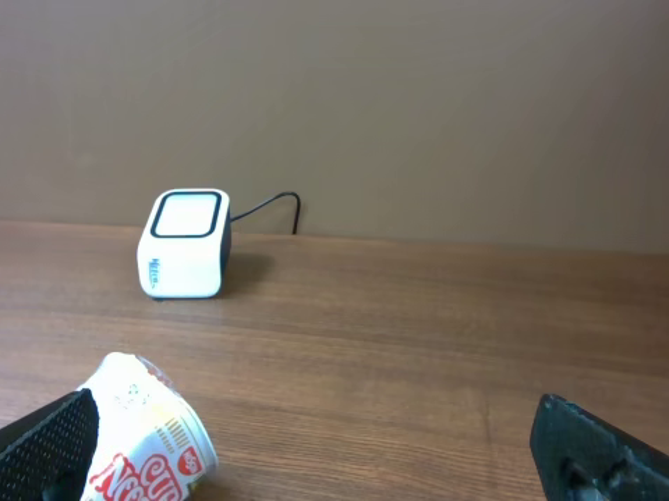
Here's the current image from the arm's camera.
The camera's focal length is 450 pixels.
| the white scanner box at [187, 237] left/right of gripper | left |
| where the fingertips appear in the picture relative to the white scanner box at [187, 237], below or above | below |
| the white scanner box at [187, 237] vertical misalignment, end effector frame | 12.0 centimetres down |
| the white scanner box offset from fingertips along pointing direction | 37.6 centimetres |
